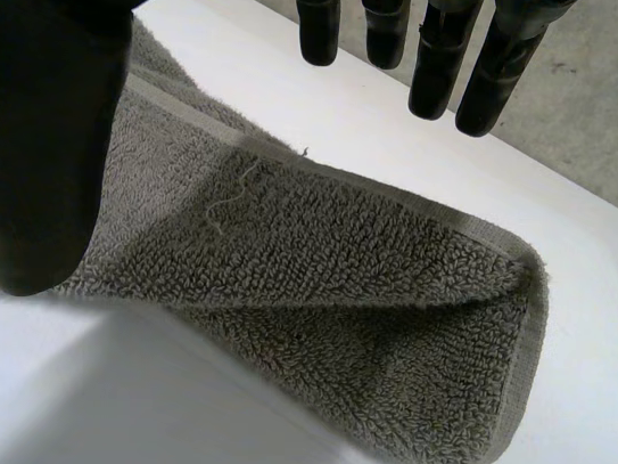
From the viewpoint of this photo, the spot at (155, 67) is 239 mm away.
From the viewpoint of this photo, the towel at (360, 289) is 150 mm away.
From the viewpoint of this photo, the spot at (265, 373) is 163 mm away.
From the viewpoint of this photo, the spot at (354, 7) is 595 mm away.
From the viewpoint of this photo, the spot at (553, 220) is 442 mm away.
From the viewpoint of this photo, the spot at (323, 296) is 151 mm away.
